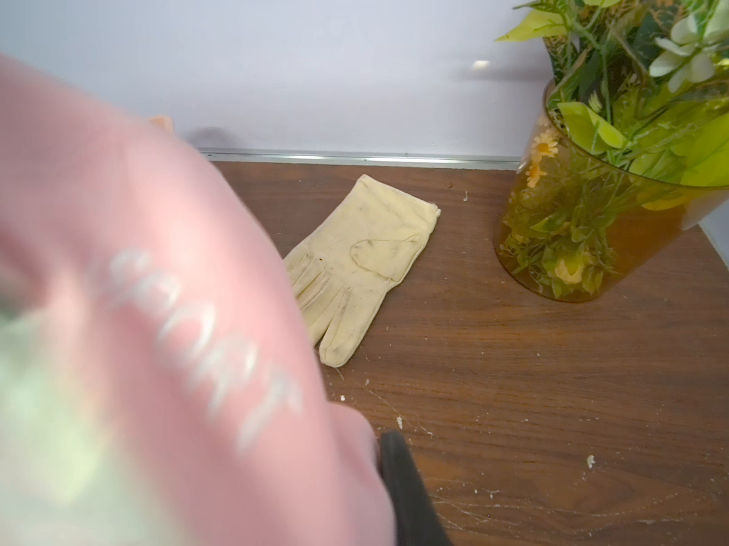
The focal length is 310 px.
Does the spot at pixel (84, 64) fall at a range of less than 30 centimetres from the camera? Yes or no?
No.
How far is the spot at pixel (394, 132) beyond the spot at pixel (388, 346) as seen from the camera? Use cm. A rough figure will do.
Roughly 13 centimetres.
Compare the depth of the spot at pixel (429, 239) and the spot at pixel (358, 341). Which is farther?
The spot at pixel (429, 239).
The spot at pixel (412, 422) and the spot at pixel (300, 26): which of them is farther from the lens?
The spot at pixel (300, 26).
The spot at pixel (388, 346) is how far from the spot at pixel (358, 341)? Use cm. A rough figure will do.
Roughly 3 centimetres.
